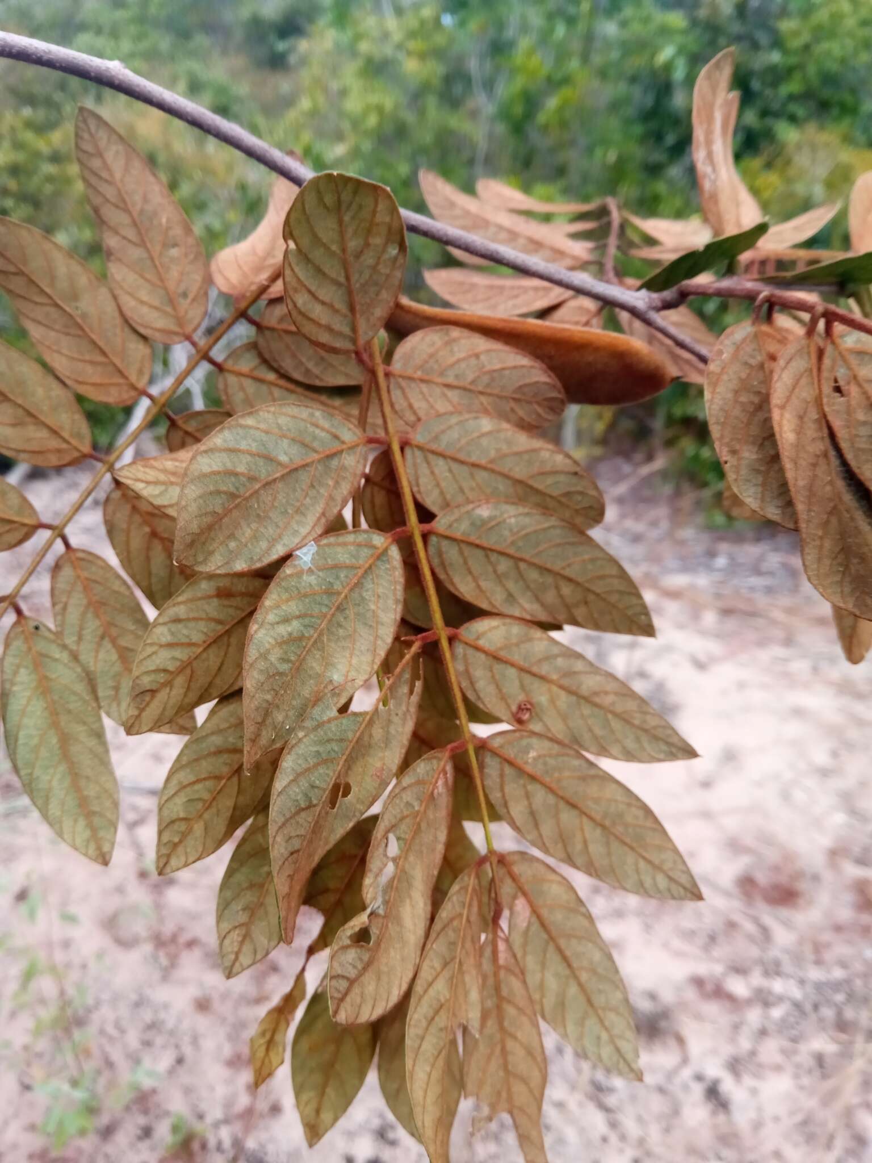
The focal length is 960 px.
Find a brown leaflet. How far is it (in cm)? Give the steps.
Location: (332, 782)
Opposite edges: (281, 926), (409, 661)
Size in the image = √((409 − 281)² + (926 − 661)²) = 294 px
True size ≈ 6.2 cm
Depth = focal length × true size / size in the image = 960 × 6.2 / 294 = 20.2 cm
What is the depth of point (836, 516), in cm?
22.2
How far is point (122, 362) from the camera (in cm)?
29.2
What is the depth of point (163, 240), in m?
0.29
